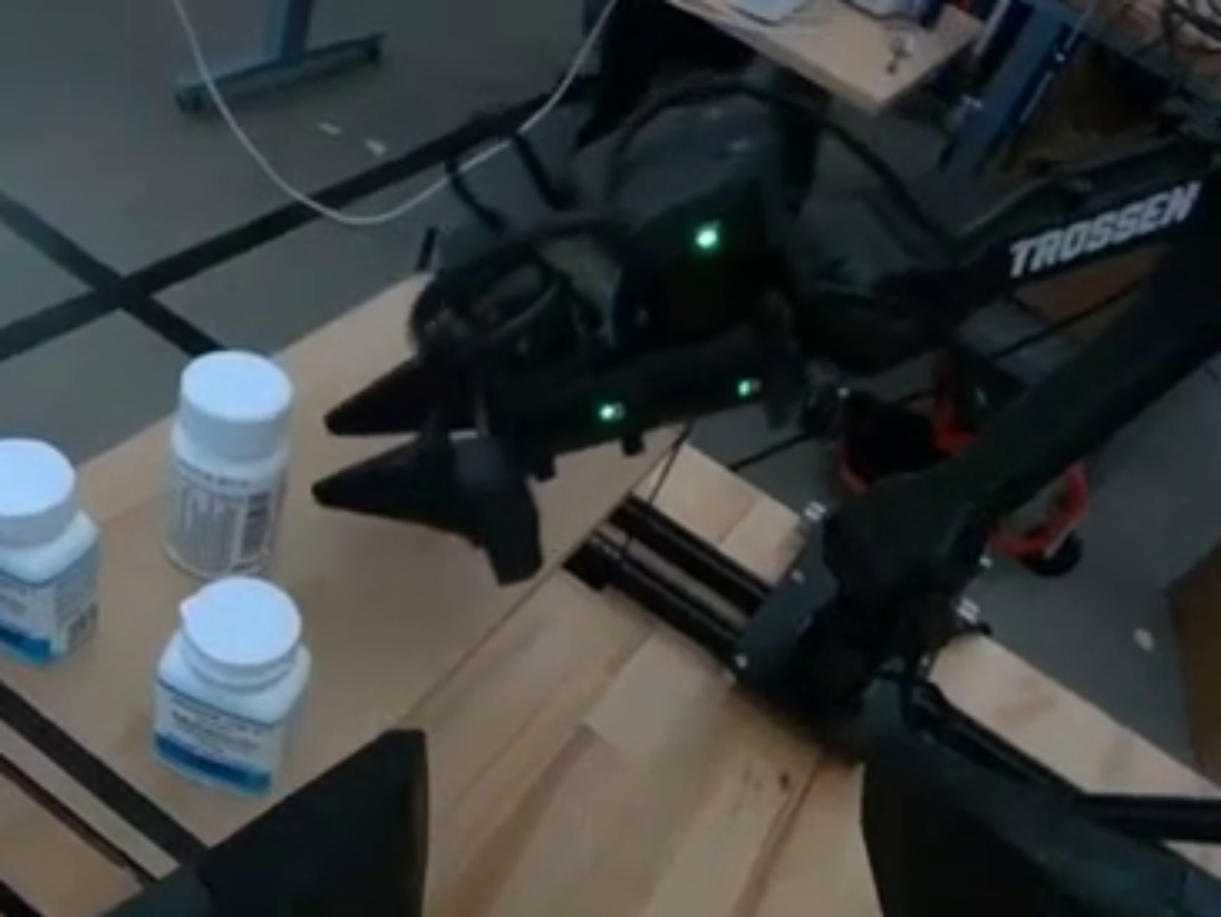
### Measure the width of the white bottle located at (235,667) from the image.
4.8 cm

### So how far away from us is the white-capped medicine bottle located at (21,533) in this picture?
38.1 cm

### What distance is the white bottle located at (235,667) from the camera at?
36.2 cm

